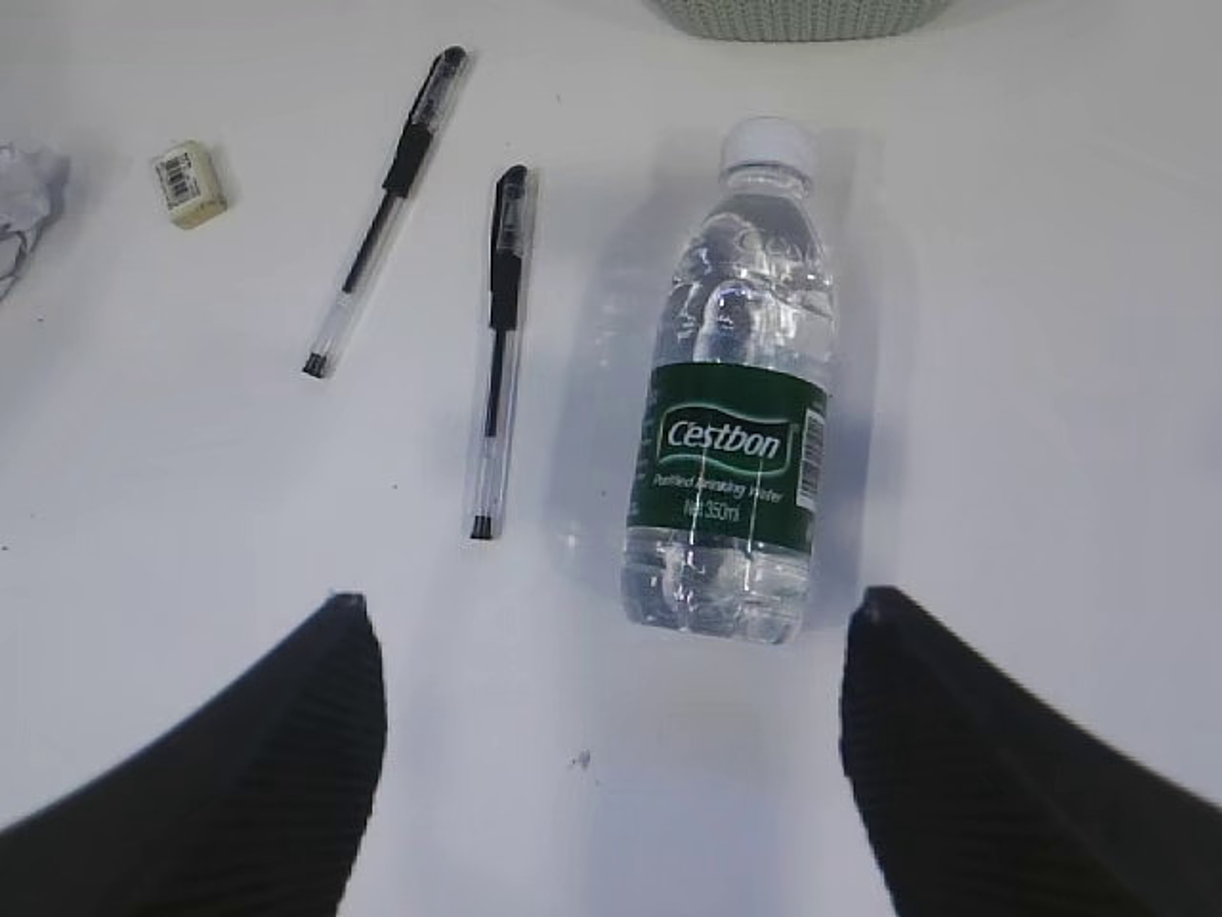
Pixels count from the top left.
The object referred to as the eraser is roughly 4 cm long.
Between the paper at pixel (25, 199) and the eraser at pixel (191, 188), the distance is 9 cm.
In the comparison between the bottle and the paper, the closer to the camera is the bottle.
